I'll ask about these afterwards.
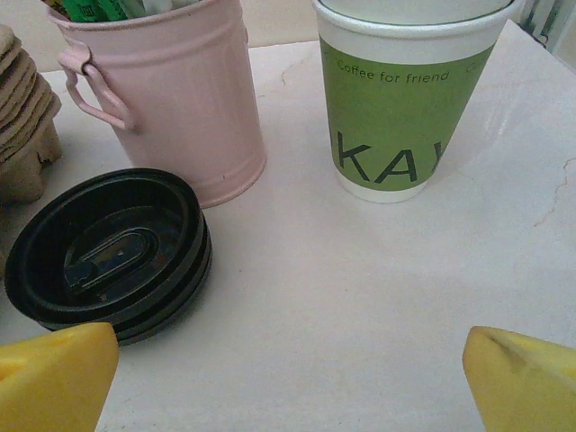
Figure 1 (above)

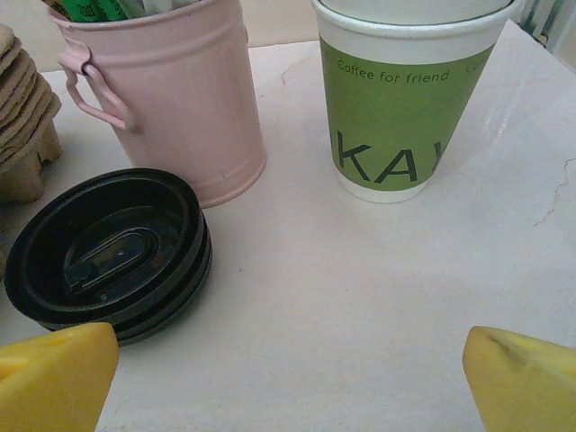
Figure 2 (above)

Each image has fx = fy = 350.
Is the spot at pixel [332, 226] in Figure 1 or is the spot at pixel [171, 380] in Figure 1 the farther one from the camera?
The spot at pixel [332, 226] in Figure 1 is further away.
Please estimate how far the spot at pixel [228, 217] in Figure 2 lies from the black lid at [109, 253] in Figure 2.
Approximately 2.8 inches.
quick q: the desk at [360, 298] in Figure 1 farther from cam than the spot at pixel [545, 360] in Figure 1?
Yes.
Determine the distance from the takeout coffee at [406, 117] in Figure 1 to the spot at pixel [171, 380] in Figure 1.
That's roughly 6.4 inches.
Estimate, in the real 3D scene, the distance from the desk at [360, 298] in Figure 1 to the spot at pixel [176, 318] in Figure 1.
They're about 3.5 inches apart.
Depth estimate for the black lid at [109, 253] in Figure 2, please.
Around 7.1 inches.
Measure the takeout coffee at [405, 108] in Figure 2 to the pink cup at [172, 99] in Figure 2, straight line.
Just about 4.3 inches.
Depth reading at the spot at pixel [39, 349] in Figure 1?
The camera is 2.9 inches from the spot at pixel [39, 349] in Figure 1.
